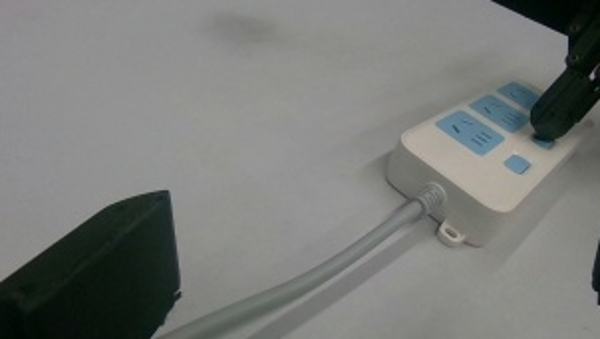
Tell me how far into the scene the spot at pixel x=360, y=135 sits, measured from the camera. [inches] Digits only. 10.9
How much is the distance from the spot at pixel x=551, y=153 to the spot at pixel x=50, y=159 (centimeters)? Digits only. 27.2
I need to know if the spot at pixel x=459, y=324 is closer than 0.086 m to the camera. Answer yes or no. no
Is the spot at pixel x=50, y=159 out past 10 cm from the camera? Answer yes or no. yes
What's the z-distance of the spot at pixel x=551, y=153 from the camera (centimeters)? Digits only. 24.6
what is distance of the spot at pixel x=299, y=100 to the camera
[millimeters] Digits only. 296
